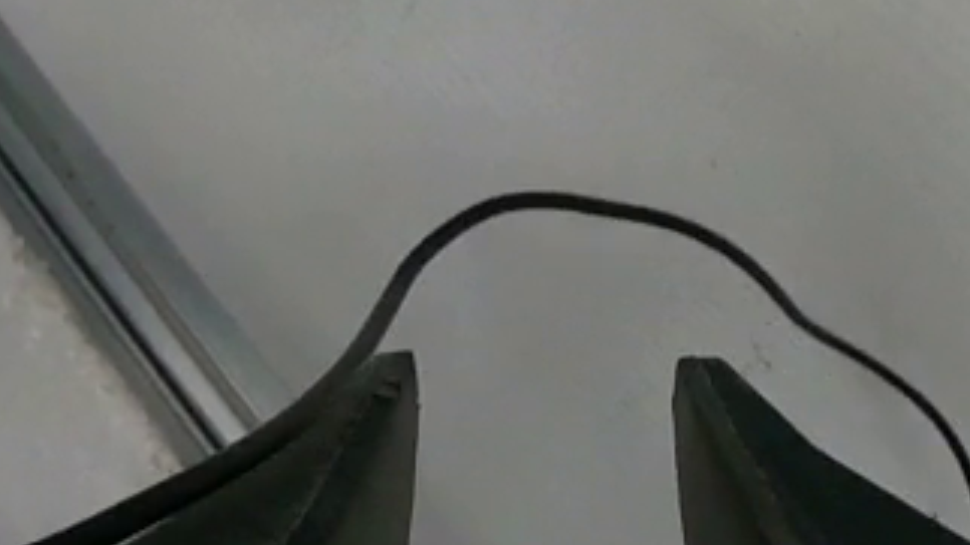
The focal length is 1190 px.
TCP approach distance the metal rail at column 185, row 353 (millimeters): 130
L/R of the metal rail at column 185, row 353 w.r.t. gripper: left
